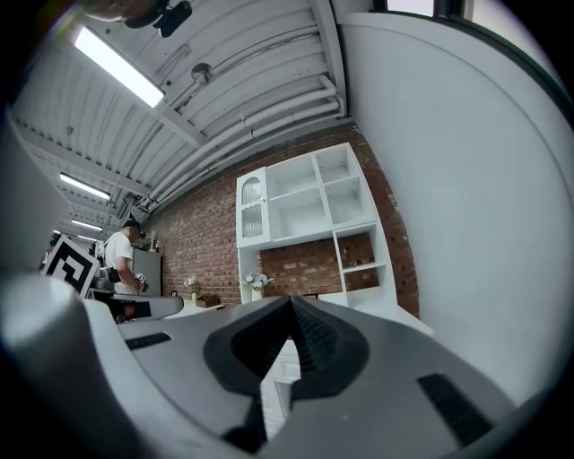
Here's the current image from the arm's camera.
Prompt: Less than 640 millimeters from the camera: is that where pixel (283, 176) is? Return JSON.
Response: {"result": false}

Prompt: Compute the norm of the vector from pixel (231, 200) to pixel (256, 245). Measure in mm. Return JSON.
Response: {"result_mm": 883}

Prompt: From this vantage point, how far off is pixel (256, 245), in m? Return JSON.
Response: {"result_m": 0.954}

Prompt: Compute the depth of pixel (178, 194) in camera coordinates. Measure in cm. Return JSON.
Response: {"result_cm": 212.5}

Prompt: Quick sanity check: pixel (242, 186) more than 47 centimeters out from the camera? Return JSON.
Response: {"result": true}

